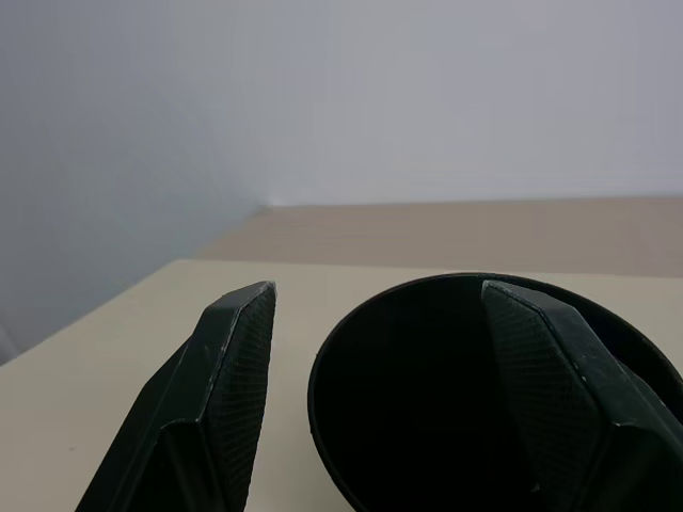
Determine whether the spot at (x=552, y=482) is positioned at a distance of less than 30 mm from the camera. No.
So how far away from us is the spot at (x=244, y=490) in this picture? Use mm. 73 mm.
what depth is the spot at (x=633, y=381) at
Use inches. 2.4 in.
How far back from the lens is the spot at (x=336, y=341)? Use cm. 14.0 cm.
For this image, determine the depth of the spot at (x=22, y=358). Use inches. 14.5 in.
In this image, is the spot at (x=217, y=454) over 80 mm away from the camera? No.
